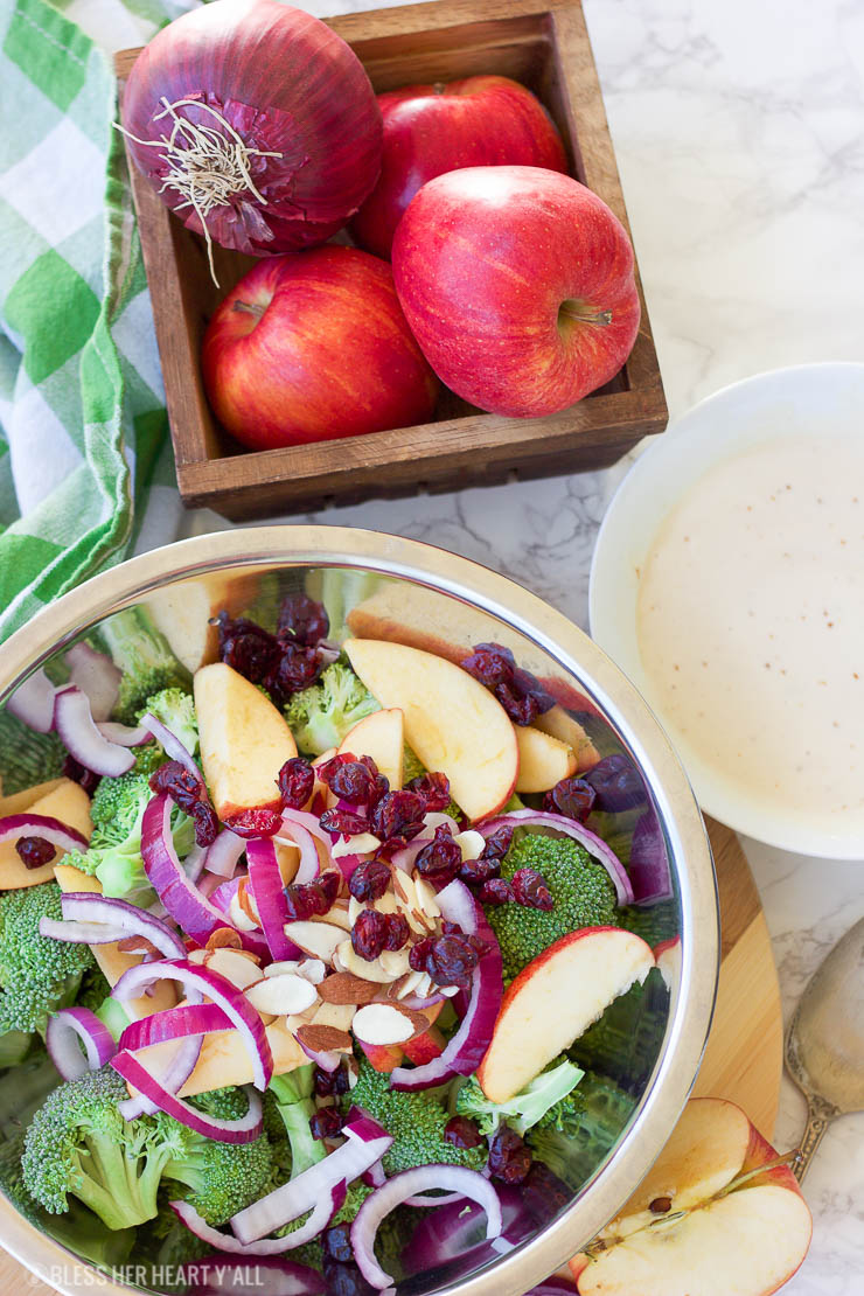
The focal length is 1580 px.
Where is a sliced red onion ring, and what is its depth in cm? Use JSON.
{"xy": [478, 1001], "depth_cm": 46.2}
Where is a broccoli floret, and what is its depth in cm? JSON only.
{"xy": [568, 894], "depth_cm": 47.3}
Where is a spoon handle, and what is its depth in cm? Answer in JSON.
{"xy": [812, 1138], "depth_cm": 54.8}
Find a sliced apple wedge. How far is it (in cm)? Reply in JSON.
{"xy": [445, 719], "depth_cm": 48.5}
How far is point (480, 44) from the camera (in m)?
0.508
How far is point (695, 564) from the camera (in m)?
0.541
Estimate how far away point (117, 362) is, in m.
0.519
